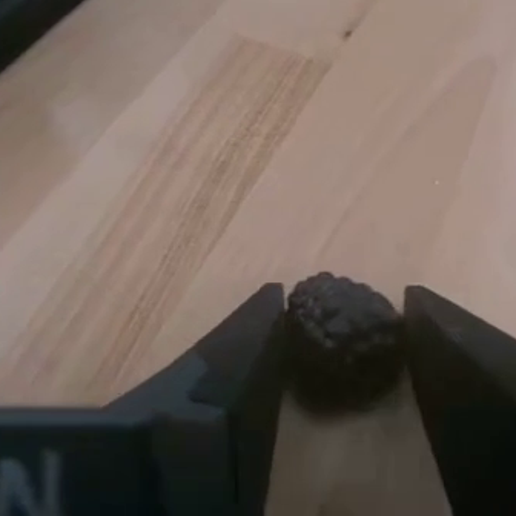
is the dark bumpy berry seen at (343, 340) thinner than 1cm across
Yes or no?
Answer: No
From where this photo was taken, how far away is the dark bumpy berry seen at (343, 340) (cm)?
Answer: 9.6cm
